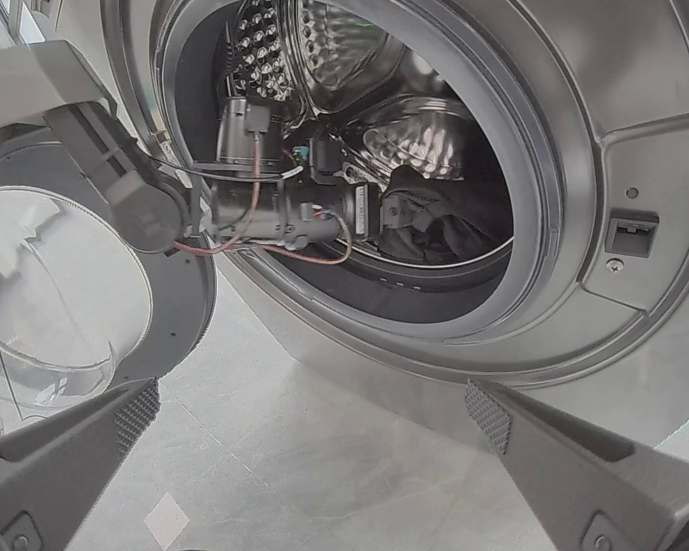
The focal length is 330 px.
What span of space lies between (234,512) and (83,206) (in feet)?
1.83

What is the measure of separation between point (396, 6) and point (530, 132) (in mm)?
71

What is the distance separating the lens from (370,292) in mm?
355

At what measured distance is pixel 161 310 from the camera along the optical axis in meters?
0.39

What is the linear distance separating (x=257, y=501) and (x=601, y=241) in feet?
2.06

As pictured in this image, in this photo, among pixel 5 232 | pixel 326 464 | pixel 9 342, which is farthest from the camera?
pixel 326 464

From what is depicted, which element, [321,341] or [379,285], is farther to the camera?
[321,341]

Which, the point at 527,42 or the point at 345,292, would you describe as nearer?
the point at 527,42

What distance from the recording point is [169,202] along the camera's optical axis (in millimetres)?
201

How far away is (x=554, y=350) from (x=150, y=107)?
15.66 inches

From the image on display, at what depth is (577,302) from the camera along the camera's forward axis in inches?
6.69

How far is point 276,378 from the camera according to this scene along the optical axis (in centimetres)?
69.5

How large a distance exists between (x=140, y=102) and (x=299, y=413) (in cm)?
57.9

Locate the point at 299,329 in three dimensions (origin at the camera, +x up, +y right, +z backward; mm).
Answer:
(-82, -66, -497)

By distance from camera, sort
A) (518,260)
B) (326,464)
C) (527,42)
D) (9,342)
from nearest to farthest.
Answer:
(527,42) → (518,260) → (9,342) → (326,464)

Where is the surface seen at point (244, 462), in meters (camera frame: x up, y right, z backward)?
(-0.363, -0.179, -0.582)

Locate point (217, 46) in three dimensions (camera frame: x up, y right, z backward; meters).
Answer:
(0.183, -0.100, -0.212)

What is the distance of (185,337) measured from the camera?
435mm

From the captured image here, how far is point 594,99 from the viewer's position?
0.305 feet

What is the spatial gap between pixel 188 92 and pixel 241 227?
126mm

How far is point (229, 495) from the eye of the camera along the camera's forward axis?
541 millimetres

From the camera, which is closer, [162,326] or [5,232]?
[5,232]

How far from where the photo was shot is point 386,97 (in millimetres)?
441
